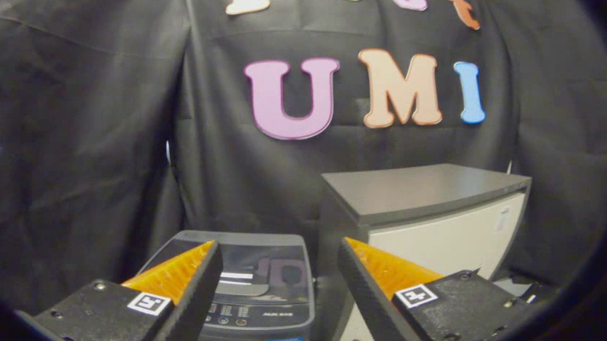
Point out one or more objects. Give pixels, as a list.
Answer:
- small grey top-loading washing machine [254,310]

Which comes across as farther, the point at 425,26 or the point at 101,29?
the point at 425,26

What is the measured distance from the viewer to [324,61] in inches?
22.54

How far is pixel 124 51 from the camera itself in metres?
0.359

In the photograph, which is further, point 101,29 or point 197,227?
point 197,227

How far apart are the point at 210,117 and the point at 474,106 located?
82.8 cm

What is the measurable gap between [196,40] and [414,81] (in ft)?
2.151

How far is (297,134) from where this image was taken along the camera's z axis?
1.981 ft

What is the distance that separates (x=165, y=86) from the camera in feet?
1.623

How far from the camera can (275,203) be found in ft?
2.051

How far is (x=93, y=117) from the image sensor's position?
30.6cm

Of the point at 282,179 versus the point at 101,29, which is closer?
the point at 101,29

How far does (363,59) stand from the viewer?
0.574 meters

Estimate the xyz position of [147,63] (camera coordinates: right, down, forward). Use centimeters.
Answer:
(-37.9, -29.1, 43.0)

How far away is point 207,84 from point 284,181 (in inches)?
14.55

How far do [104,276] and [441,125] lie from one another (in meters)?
0.938

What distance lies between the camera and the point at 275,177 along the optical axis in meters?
0.614

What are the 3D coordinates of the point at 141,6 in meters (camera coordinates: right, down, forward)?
(-0.422, -0.488, 0.362)
